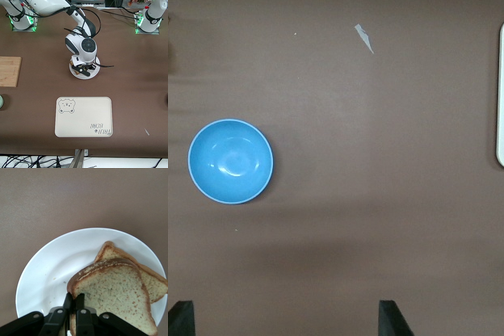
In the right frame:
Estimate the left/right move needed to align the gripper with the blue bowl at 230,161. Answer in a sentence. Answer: The left/right displacement of the blue bowl at 230,161 relative to the tool tip is 12.0 cm left.
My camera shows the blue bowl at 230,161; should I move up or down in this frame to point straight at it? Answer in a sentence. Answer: To aim directly at the blue bowl at 230,161, the end effector must shift, in its own camera frame, up.
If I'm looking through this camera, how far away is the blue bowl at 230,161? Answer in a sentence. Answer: The blue bowl at 230,161 lies at roughly 52.9 cm from the camera.
